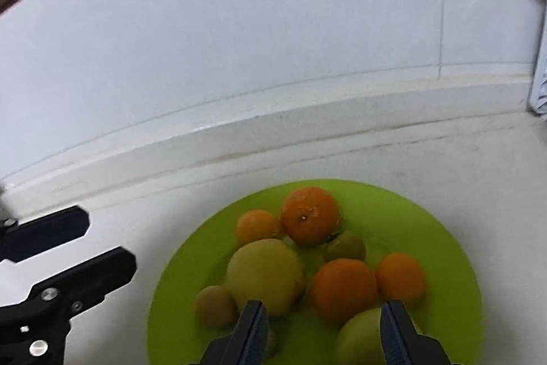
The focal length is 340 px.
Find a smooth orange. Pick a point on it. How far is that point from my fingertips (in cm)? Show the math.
Where the fingertips would meet: pixel (326, 309), depth ≈ 12.9 cm
Smooth orange: pixel (345, 286), depth ≈ 19.5 cm
Ahead = object depth - fingertip depth = 19.5 - 12.9 = 6.6 cm
Right of the fingertips ≈ 1.1 cm
Down from the fingertips ≈ 0.4 cm
Straight-line distance = √(ahead² + right² + down²) = √(6.6² + 1.1² + 0.4²) = 6.7 cm
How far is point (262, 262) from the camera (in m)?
0.200
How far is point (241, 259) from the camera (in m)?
0.204
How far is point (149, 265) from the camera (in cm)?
27.0
